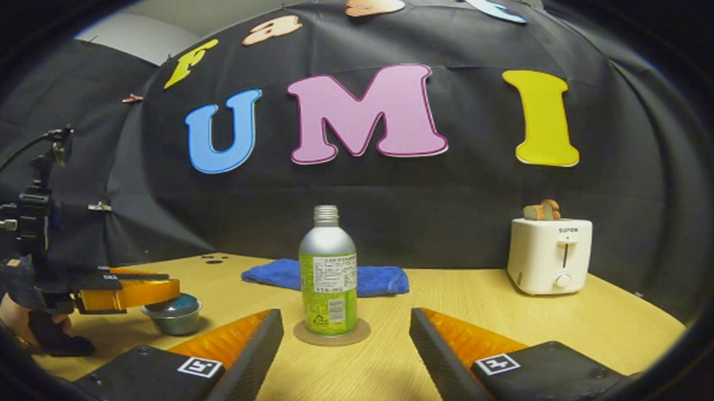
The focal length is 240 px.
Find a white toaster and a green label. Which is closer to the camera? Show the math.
White toaster: at (547, 236), depth: about 27.7 cm
Green label: at (326, 271), depth: about 24.3 cm
Comparison: 24.3 < 27.7
Closer: green label
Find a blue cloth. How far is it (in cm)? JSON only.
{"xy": [379, 279], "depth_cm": 42.8}
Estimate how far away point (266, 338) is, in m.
0.112
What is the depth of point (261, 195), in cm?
61.8
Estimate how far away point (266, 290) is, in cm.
42.4
